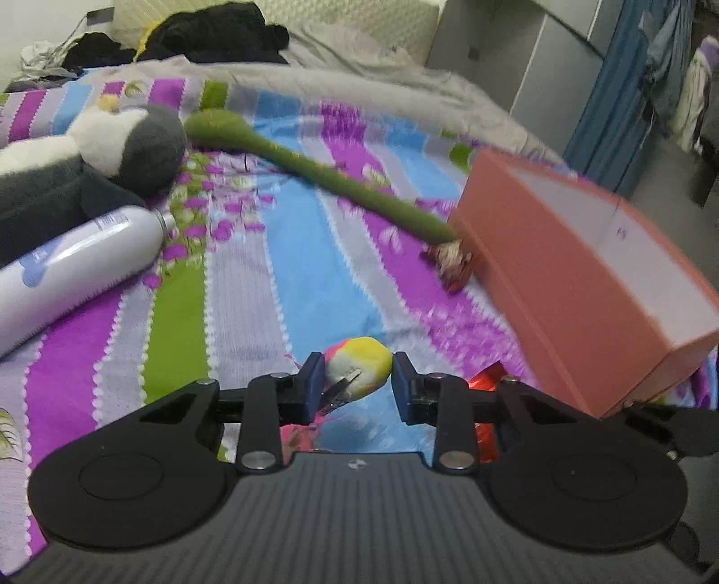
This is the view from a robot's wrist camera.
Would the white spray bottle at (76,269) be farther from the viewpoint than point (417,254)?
No
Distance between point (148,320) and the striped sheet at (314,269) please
0.154 metres
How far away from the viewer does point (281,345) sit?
0.237 metres
